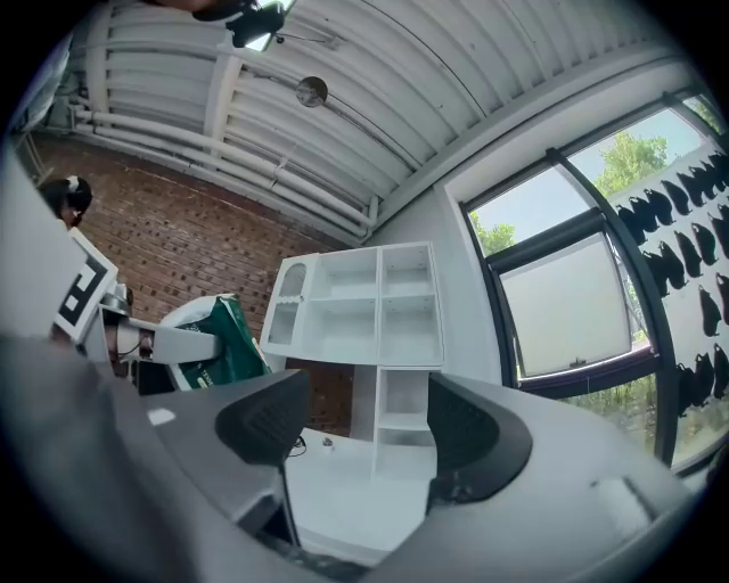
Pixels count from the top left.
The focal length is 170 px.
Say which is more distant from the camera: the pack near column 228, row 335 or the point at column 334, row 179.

The point at column 334, row 179 is further away.

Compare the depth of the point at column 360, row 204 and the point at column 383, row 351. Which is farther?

Looks like the point at column 360, row 204.

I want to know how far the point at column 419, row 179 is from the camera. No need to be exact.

That's 52 in.

